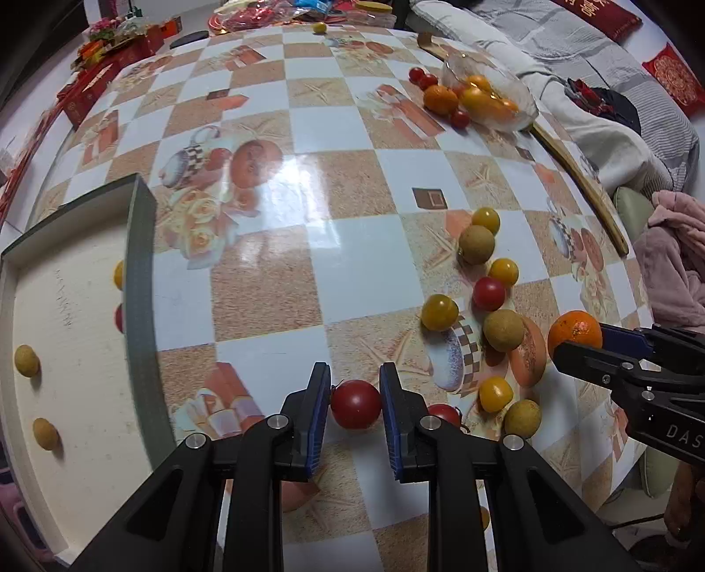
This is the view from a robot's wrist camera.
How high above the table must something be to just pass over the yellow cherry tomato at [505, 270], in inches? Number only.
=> 0.7
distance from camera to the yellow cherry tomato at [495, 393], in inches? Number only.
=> 5.5
